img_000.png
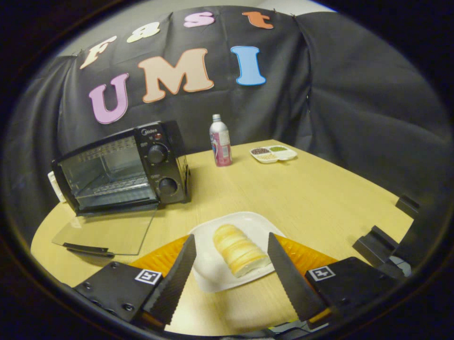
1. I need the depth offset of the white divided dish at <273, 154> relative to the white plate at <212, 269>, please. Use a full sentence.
The front-to-back separation from the white plate at <212, 269> back to the white divided dish at <273, 154> is 378 mm.
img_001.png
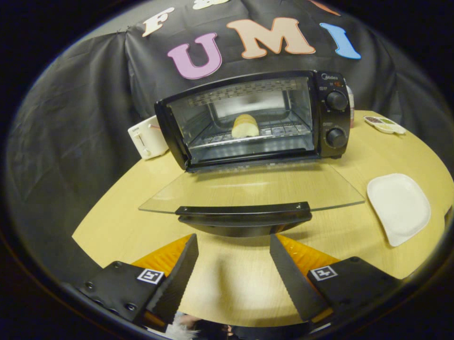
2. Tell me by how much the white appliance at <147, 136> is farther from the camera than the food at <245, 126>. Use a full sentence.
Seen from the camera, the white appliance at <147, 136> lies further off than the food at <245, 126> by about 249 mm.
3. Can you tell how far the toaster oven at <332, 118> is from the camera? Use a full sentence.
Looking through the camera, the toaster oven at <332, 118> is about 210 mm away.
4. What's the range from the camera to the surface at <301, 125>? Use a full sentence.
The surface at <301, 125> lies at roughly 309 mm from the camera.
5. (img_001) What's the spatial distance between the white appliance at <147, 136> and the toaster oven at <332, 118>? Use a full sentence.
In the real scene, the white appliance at <147, 136> and the toaster oven at <332, 118> are separated by 581 mm, point to point.
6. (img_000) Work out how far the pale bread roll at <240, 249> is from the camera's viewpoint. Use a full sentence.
From where the picture was taken, the pale bread roll at <240, 249> is about 164 mm away.
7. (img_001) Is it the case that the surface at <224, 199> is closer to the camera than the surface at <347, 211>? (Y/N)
N
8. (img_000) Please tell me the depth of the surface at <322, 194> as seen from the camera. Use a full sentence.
The surface at <322, 194> has a depth from the camera of 293 mm.
